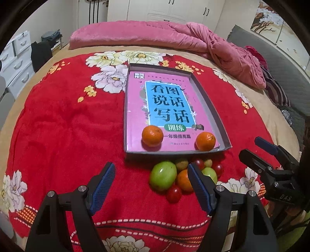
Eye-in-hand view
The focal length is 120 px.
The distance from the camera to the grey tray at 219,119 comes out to 27.2 cm.
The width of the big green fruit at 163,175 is 4.2 cm.
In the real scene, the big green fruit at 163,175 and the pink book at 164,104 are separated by 18.0 cm, point to point.
